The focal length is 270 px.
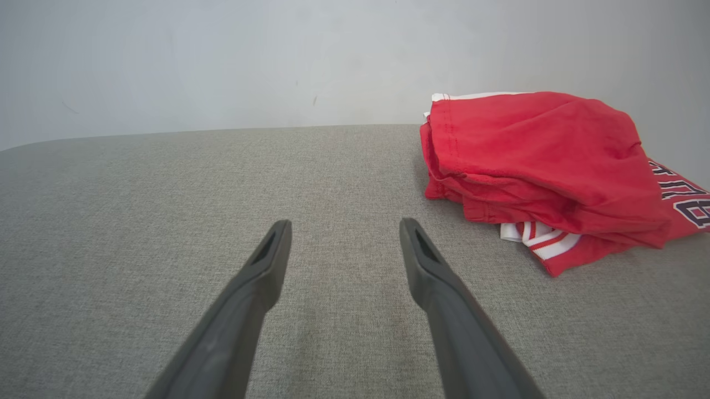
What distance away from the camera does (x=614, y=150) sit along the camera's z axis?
0.188 meters

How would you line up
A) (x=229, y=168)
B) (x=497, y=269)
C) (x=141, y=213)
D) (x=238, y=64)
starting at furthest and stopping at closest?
(x=238, y=64) > (x=229, y=168) > (x=141, y=213) > (x=497, y=269)

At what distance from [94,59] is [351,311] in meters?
0.729

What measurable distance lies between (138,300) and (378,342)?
0.509 feet

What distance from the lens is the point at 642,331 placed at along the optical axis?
15.0cm

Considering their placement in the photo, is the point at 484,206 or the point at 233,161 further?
the point at 233,161

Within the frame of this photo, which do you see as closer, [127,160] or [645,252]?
[645,252]

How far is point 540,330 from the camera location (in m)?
0.153

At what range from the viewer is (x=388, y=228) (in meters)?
0.213

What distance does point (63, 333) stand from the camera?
0.517 ft

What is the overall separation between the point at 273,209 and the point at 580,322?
227 millimetres

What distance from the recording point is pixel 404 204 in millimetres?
234

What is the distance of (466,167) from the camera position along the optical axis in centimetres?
17.8

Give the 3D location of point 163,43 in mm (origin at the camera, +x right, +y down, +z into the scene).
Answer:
(-363, -336, 500)

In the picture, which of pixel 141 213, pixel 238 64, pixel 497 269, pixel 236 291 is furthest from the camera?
pixel 238 64

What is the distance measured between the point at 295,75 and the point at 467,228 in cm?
47.0

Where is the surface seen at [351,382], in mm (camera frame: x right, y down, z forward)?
(-2, 82, 135)

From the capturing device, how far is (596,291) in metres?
0.170

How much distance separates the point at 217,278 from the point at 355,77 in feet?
1.542

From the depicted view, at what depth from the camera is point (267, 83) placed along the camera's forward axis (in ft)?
1.752

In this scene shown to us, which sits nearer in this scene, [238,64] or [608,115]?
[608,115]

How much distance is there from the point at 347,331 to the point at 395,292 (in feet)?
0.126

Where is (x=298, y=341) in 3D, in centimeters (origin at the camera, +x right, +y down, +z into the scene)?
(-3.2, 6.8, 15.1)
